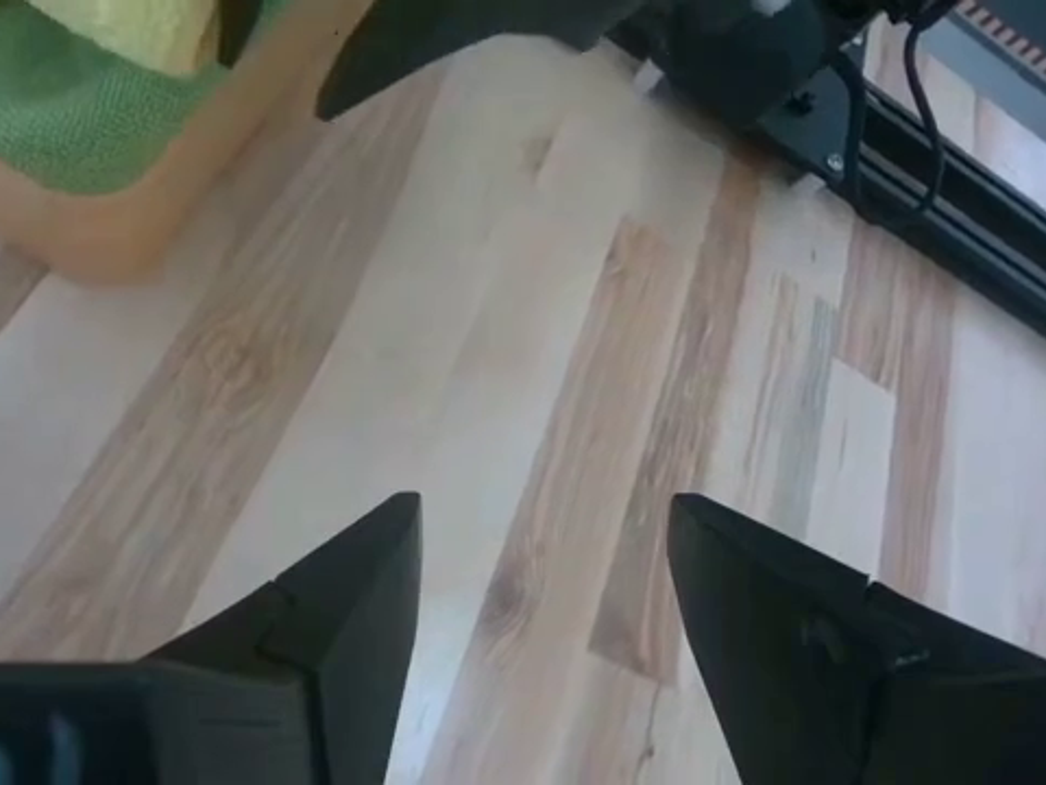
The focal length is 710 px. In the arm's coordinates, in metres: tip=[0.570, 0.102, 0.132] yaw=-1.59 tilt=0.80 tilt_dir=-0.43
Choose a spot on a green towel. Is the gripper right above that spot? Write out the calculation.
Green towel: at (73, 112)
Spot straight below the gripper: (344, 591)
Gap right in the picture ≈ -0.091 m
Gap up in the picture ≈ 0.101 m
Picture right, in the arm's axes = (cos(yaw), sin(yaw)) = (cos(-1.59), sin(-1.59)) = (-0.019, -1.000)
Picture up, in the arm's axes = (-sin(yaw), cos(yaw)) = (1.000, -0.019)
Move = gap right × picture right + gap up × picture up = -0.091 × (-0.019, -1.000) + 0.101 × (1.000, -0.019) = (0.103, 0.089) m
Goal = tip + move = (0.570, 0.102) + (0.103, 0.089) = (0.673, 0.191) m
Length of the move = √(0.103² + 0.089²) = 0.136 m
Lined up (within 0.02 m)? 0.136 ≥ 0.02, so no
